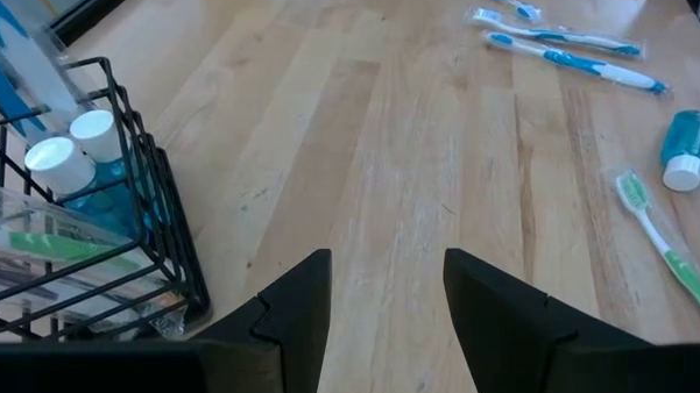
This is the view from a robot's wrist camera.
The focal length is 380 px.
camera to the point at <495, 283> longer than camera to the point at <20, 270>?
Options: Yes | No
No

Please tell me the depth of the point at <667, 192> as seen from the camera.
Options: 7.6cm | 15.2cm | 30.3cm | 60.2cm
30.3cm

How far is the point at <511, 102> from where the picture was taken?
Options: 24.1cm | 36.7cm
36.7cm

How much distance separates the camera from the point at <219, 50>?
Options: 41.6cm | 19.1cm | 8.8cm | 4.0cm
41.6cm

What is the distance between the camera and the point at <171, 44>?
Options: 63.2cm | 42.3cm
42.3cm

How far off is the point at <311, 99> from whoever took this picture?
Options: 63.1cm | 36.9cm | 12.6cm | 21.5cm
36.9cm

